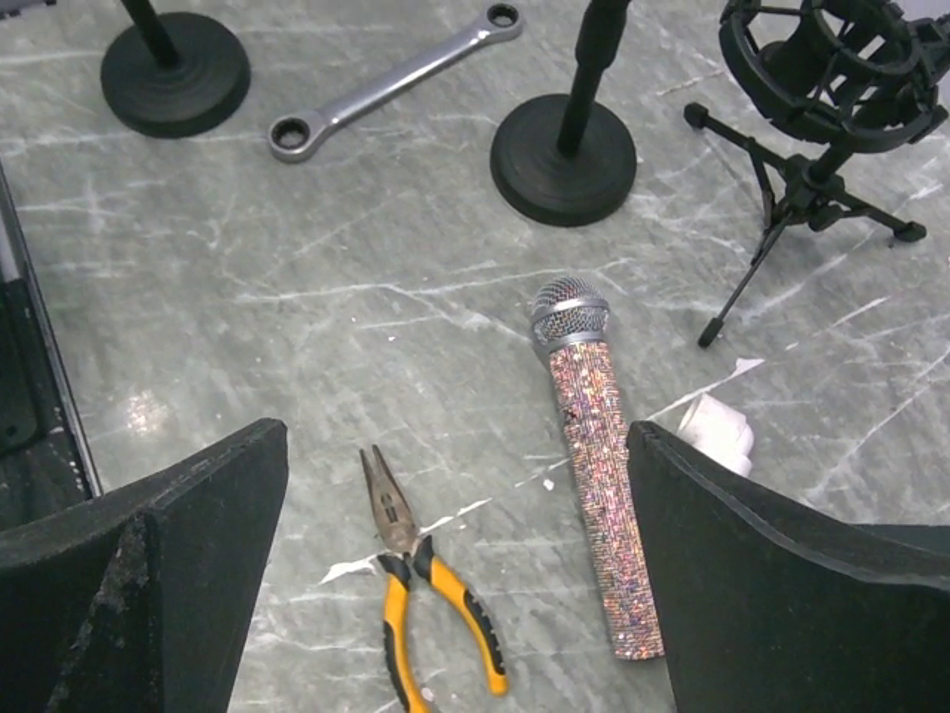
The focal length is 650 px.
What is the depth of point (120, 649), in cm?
8.2
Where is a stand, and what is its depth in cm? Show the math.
Pixel: (177, 60)
Edges: (105, 56), (244, 94)
Size in the image = √((244 − 105)² + (94 − 56)²) = 144 px
Physical size ≈ 10.7 cm
Distance = focal length × physical size ÷ size in the image = 650 × 10.7 ÷ 144 = 48.3 cm
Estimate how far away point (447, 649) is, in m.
0.382
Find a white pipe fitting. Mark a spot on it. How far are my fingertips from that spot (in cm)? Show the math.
Where the fingertips would meet: at (454, 434), depth ≈ 14.9 cm
White pipe fitting: at (714, 430), depth ≈ 39.7 cm
Ahead = object depth − fingertip depth = 39.7 − 14.9 = 24.8 cm
Right of the fingertips ≈ 15.1 cm
Down from the fingertips ≈ 2.9 cm
Distance = √(ahead² + right² + down²) = √(24.8² + 15.1² + 2.9²) = 29.2 cm
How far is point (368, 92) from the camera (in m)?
0.498
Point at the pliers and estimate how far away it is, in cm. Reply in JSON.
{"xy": [408, 556], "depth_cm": 39.1}
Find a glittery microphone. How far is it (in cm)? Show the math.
Pixel: (570, 305)
Edges: (563, 278), (624, 659)
Size in the image = √((624 − 563)² + (659 − 278)²) = 386 px
Physical size ≈ 22.6 cm
Distance = focal length × physical size ÷ size in the image = 650 × 22.6 ÷ 386 = 38.1 cm
